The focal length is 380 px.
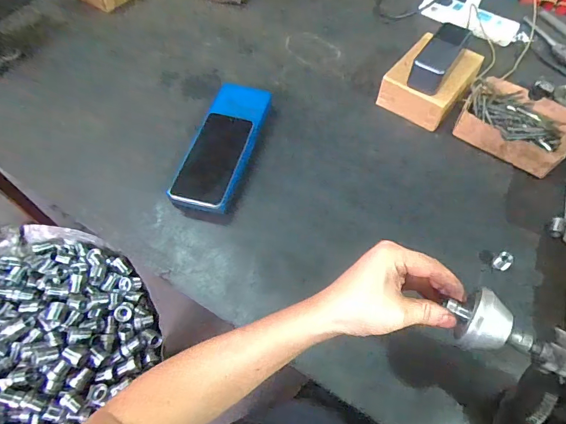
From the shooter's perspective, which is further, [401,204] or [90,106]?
[90,106]

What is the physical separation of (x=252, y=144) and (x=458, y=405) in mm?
452

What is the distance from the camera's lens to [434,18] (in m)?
0.818

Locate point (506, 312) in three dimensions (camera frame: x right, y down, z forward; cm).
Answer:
(17.8, 8.0, 29.4)

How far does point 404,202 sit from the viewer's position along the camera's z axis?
0.578m

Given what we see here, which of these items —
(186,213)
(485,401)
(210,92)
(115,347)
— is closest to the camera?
(485,401)

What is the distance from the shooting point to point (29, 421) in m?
0.426

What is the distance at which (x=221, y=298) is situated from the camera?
487 mm

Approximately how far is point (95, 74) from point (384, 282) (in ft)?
2.376

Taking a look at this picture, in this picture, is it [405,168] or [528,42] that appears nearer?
[405,168]

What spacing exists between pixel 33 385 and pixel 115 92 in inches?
20.37

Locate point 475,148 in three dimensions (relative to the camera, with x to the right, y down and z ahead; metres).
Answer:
(0.323, -0.106, 0.621)

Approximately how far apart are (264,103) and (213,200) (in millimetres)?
219

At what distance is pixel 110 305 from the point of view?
502 millimetres

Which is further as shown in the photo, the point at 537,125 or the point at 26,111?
the point at 26,111

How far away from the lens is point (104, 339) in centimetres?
47.2

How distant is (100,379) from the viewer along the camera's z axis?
443 mm

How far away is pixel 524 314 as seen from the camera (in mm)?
492

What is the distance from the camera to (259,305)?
0.476 m

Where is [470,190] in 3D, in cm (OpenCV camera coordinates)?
(29.5, -3.4, 58.3)

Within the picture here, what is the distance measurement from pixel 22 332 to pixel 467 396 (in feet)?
1.714

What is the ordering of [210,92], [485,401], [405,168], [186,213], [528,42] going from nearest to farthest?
[485,401] → [186,213] → [405,168] → [210,92] → [528,42]

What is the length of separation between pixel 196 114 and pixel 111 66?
0.256 m
